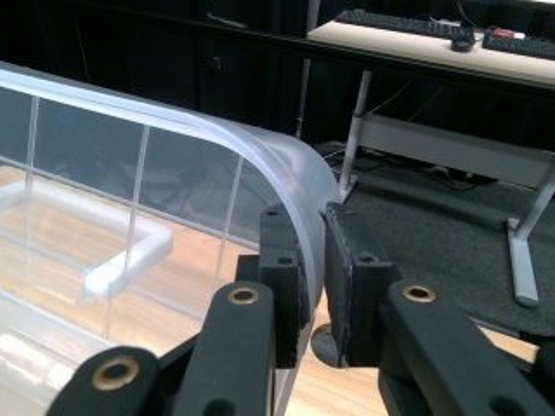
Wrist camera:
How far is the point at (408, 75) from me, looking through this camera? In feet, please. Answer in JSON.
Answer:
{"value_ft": 3.0}
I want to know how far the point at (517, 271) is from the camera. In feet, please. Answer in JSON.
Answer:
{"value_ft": 4.5}
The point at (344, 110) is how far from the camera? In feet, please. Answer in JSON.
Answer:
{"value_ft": 6.5}
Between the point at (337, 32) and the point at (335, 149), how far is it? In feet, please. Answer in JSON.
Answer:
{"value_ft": 3.3}
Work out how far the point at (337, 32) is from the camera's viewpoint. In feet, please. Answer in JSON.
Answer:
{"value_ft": 3.5}
